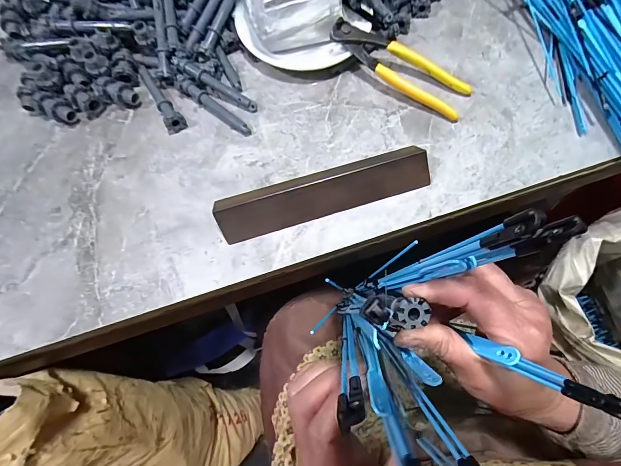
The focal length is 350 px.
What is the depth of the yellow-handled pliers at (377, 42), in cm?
39.1
